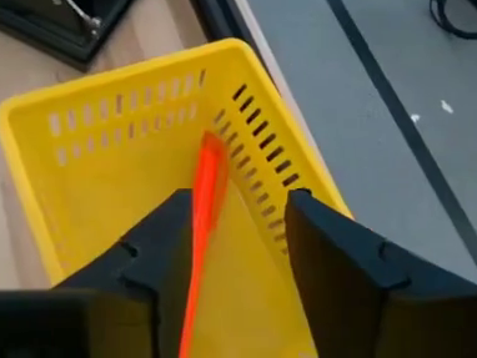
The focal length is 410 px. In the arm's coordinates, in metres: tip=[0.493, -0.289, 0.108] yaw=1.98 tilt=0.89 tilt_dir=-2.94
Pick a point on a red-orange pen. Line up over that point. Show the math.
Red-orange pen: at (202, 220)
Spot straight below the gripper: (176, 273)
Offset right in the picture ≈ 0.009 m
Offset up in the picture ≈ 0.023 m
Picture right, in the arm's axes = (cos(yaw), sin(yaw)) = (cos(1.98), sin(1.98)) = (-0.398, 0.917)
Picture up, in the arm's axes = (-sin(yaw), cos(yaw)) = (-0.917, -0.398)
Move = offset right × picture right + offset up × picture up = 0.009 × (-0.398, 0.917) + 0.023 × (-0.917, -0.398) = (-0.025, -0.001) m
New position = tip + move = (0.493, -0.289) + (-0.025, -0.001) = (0.468, -0.290) m
Distance to move = √((-0.025)² + (-0.001)²) = 0.025 m
Already lined up (within 0.02 m)? 0.025 ≥ 0.02, so no
